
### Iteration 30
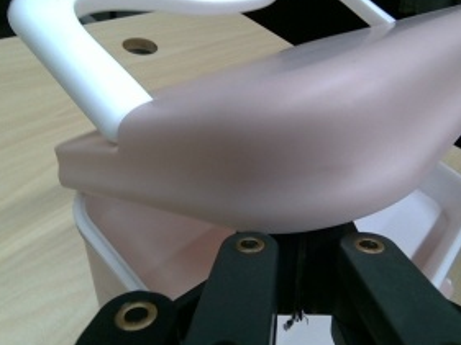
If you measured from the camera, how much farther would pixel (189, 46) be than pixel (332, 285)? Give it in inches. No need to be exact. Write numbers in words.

Nineteen inches


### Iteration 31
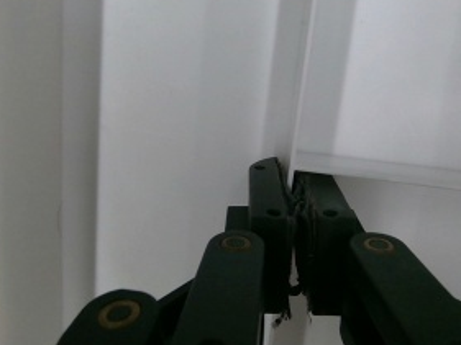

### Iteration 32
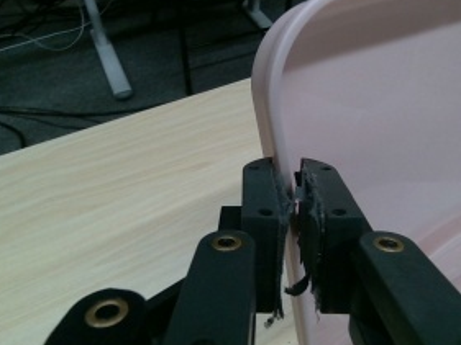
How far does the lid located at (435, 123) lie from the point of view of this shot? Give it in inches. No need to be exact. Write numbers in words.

Seven inches

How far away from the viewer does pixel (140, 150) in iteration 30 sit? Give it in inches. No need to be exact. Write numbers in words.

Four inches

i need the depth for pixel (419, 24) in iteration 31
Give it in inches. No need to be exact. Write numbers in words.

Six inches

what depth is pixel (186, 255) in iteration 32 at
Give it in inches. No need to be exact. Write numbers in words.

Thirteen inches

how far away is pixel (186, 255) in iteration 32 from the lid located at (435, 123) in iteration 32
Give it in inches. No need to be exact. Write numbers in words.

Nine inches

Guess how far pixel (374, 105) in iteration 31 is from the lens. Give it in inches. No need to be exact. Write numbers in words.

Six inches

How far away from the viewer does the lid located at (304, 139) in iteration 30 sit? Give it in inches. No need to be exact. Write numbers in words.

Three inches

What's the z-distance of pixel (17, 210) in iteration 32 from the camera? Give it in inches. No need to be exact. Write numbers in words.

Fourteen inches

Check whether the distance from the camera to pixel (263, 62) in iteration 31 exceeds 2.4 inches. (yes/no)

Yes

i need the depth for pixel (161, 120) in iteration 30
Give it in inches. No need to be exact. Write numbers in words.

Four inches

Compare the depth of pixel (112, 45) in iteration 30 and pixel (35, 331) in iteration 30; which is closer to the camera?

Pixel (35, 331) in iteration 30

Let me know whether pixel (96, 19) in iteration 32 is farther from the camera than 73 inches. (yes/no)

No

